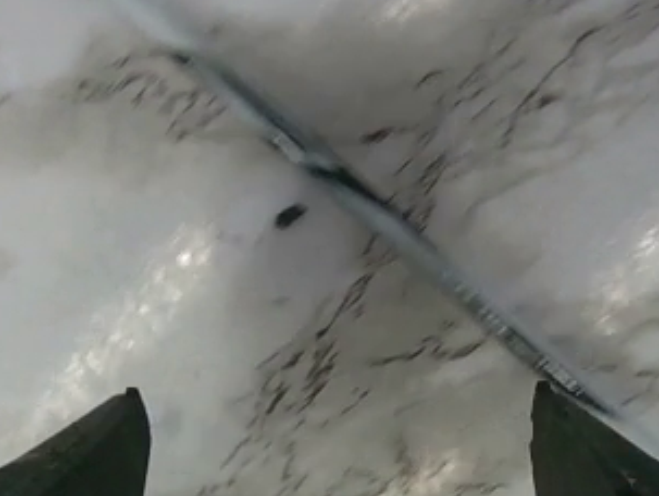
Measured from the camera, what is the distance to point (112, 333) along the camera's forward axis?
0.194 meters

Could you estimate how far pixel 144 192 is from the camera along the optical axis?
0.187 m

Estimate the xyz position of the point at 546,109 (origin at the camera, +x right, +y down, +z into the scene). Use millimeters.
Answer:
(46, -29, 179)

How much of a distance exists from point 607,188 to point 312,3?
7.3cm

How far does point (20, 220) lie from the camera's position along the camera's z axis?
19.0 centimetres

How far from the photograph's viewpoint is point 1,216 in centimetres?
19.0

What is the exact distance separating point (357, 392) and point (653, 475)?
9.8 centimetres

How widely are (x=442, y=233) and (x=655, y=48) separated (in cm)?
5.8

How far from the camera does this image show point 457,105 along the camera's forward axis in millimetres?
180

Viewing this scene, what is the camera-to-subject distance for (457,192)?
183 mm

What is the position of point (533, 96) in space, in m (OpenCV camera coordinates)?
(0.043, -0.031, 0.179)

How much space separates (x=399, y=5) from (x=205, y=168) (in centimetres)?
5.3

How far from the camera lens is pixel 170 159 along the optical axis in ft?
0.609

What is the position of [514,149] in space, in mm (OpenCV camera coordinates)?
(39, -21, 181)

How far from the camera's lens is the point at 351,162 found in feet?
0.602

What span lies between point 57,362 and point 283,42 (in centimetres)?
8.7

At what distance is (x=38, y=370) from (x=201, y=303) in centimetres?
4.1

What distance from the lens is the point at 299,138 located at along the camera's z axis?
18.3 centimetres
